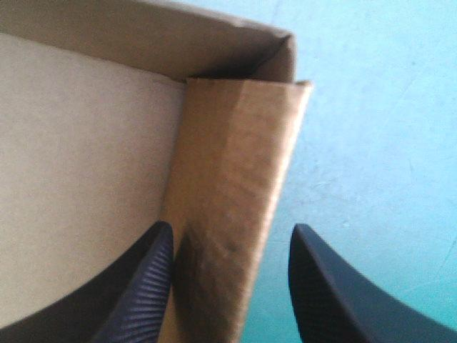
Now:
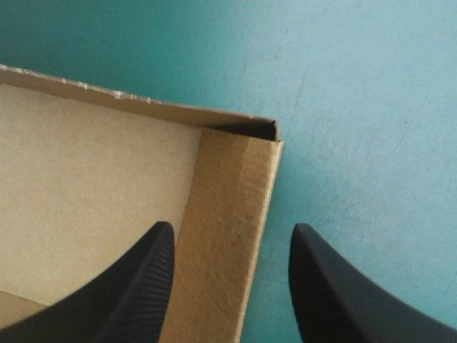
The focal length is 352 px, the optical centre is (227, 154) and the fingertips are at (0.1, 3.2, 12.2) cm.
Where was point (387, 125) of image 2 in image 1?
[390, 67]
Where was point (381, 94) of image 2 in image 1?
[389, 19]
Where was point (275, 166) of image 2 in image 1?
[291, 142]
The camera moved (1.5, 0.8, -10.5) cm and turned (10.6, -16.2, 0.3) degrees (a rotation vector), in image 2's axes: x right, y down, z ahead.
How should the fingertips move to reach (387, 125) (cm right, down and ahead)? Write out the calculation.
Same point in image 1: (390, 67)
Lens distortion: small
Corrected for the turn = (390, 67) rotated by (-10.6, 16.2, -0.3) degrees = (525, 123)
Disparity in x = 525 − 387 = 138 px
Pixels from centre = 525 − 227 = 298 px
Depth = (focal length × move right − pixels from centre × move ahead) / disparity = (352 × 1.5 − 298 × (-10.5)) / 138 = (528 − (-3129)) / 138 = 3657 / 138 = 26.5 cm
Right of the camera = (x − centre x) × depth / focal length = (387 − 227) × 26.5 / 352 = 12.0 cm
Down from the camera = (y − centre y) × depth / focal length = (125 − 154) × 26.5 / 352 = -2.2 cm
Offset = (right, down, depth) − fingertips = (12.0, -2.2, 26.5) − (0.1, 3.2, 12.2) = (11.9, -5.4, 14.3) cm
Between the fingers? no
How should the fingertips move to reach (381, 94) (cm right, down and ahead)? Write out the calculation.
Same point in image 1: (389, 19)
Lens distortion: small
Corrected for the turn = (389, 19) rotated by (-10.6, 16.2, -0.3) degrees = (516, 70)
Disparity in x = 516 − 381 = 135 px
Pixels from centre = 516 − 227 = 289 px
Depth = (focal length × move right − pixels from centre × move ahead) / disparity = (352 × 1.5 − 289 × (-10.5)) / 135 = (528 − (-3034.5)) / 135 = 3562.5 / 135 = 26.4 cm
Right of the camera = (x − centre x) × depth / focal length = (381 − 227) × 26.4 / 352 = 11.5 cm
Down from the camera = (y − centre y) × depth / focal length = (94 − 154) × 26.4 / 352 = -4.5 cm
Offset = (right, down, depth) − fingertips = (11.5, -4.5, 26.4) − (0.1, 3.2, 12.2) = (11.4, -7.7, 14.2) cm
Between the fingers? no
